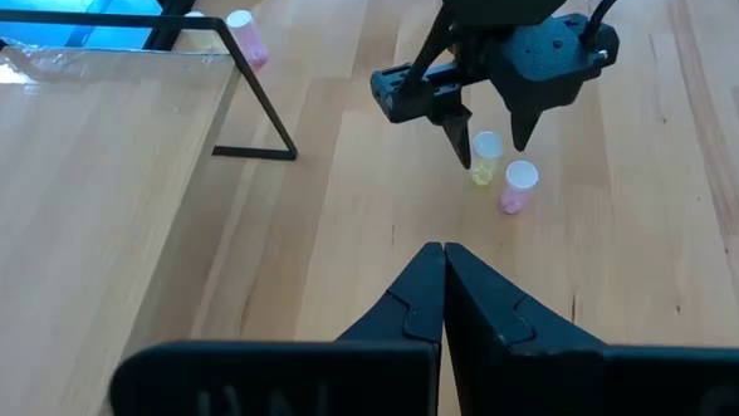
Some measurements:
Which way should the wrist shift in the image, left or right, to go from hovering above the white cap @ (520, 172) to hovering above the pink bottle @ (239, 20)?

left

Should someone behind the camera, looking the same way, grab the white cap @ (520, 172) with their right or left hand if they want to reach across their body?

left

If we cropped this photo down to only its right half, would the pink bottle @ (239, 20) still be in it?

no

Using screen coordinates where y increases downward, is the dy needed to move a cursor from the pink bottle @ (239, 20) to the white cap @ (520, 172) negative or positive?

positive

